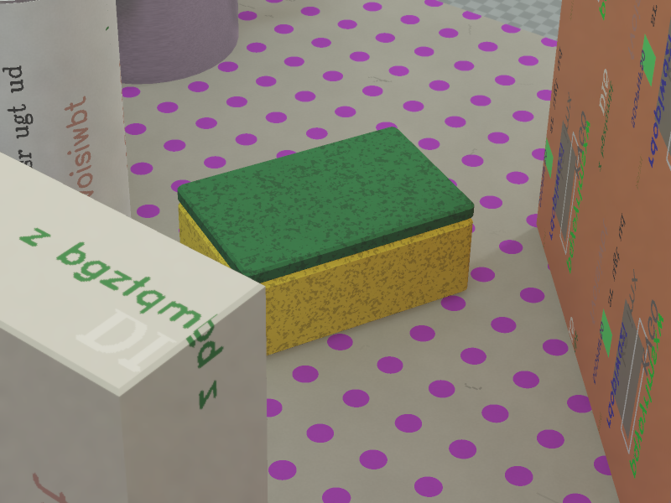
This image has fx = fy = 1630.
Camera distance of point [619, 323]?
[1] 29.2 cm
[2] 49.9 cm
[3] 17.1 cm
2

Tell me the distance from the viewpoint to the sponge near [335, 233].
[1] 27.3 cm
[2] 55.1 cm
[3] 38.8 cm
2

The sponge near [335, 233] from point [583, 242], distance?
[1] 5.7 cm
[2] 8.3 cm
2

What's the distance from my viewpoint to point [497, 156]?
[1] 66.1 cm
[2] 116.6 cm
1

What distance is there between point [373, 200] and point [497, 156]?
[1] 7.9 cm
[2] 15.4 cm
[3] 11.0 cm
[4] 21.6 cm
3

